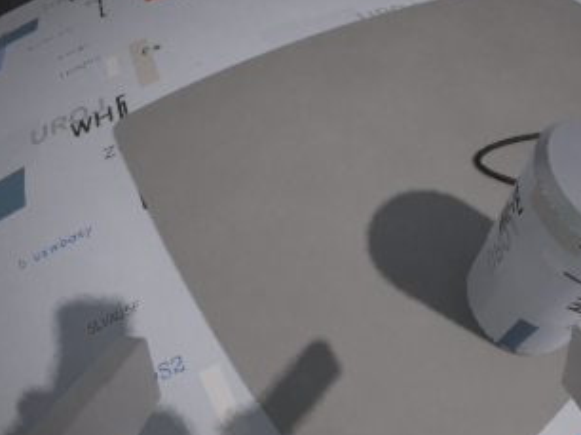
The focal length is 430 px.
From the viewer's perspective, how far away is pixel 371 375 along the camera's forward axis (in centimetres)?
20.1

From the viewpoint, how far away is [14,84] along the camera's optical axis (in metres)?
0.404

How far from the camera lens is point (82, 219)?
28.0 cm

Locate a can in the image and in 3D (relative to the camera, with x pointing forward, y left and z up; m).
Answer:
[574, 234], at (0.121, -0.095, -0.005)

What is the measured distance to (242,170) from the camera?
0.944 feet

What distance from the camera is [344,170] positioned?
11.04 inches

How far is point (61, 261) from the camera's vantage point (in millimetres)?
261

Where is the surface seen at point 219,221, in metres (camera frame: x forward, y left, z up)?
(0.265, 0.045, -0.002)

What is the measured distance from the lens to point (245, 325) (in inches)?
8.79

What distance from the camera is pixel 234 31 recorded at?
40.4cm
